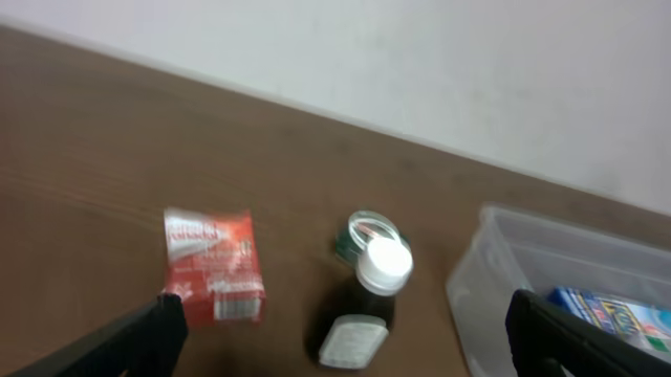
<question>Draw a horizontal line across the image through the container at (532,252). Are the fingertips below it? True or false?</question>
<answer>true</answer>
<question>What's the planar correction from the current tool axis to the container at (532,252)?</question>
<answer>right 7.2in, down 4.9in</answer>
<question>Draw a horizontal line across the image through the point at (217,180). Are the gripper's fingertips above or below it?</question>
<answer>below</answer>
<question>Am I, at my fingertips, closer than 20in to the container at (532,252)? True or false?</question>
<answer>true</answer>
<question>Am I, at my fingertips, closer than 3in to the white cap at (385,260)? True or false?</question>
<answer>false</answer>
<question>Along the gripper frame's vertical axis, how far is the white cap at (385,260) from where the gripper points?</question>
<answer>down 2.1in</answer>
